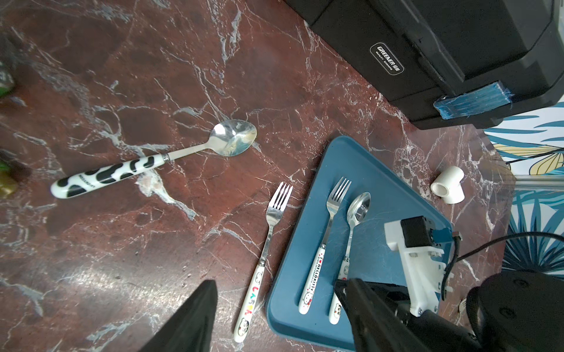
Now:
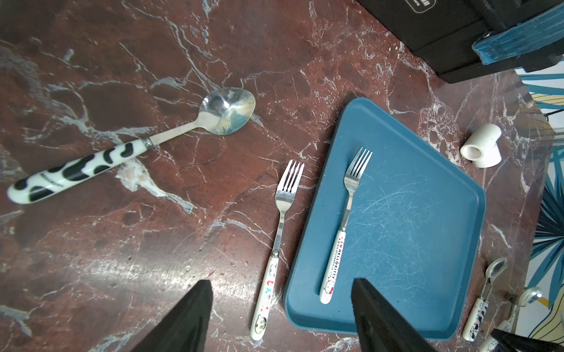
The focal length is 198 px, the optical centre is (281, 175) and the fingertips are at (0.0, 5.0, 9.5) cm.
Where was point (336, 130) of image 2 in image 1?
[322, 160]
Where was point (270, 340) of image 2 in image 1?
[250, 345]
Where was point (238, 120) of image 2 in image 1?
[242, 146]
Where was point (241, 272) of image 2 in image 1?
[230, 277]
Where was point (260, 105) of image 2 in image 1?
[260, 134]
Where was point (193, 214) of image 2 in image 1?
[194, 221]
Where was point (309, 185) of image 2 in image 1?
[296, 205]
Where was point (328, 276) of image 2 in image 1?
[307, 288]
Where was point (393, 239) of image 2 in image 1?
[368, 260]
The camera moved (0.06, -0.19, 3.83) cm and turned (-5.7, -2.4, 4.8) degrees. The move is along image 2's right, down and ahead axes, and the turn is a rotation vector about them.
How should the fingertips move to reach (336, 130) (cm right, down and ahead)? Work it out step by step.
Match in image 1: (322, 160)
Lens distortion: small
Without the rotation = (322, 160) rotated by (5.7, 2.4, -4.8) degrees = (329, 136)
Shift in x = 329 - 336 = -7 px, too small to triangulate
Depth ≈ 23.3 cm
Right of the camera ≈ 6.5 cm
Down from the camera ≈ -5.0 cm
From the fingertips = (right, down, depth) - fingertips = (6.5, -5.0, 23.3) - (0.0, 5.0, 9.5) = (6.5, -10.0, 13.8) cm
Between the fingers? no
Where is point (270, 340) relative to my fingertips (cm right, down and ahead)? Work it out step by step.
Match in image 1: (250, 345)
Lens distortion: small
Without the rotation = (250, 345) rotated by (5.7, 2.4, -4.8) degrees = (273, 314)
Shift in y = 314 - 340 = -26 px
Pixels from centre = 314 - 175 = 139 px
Depth = (focal length · move down - pixels from centre · move ahead) / shift = (198 · (-0.19) - 139 · 3.83) / (-26) = (-37.62 - 532.37) / (-26) = -569.99 / (-26) = 21.9 cm
Right of the camera ≈ -1.3 cm
Down from the camera ≈ 17.1 cm
From the fingertips = (right, down, depth) - fingertips = (-1.3, 17.1, 21.9) - (0.0, 5.0, 9.5) = (-1.3, 12.1, 12.4) cm
Between the fingers? no
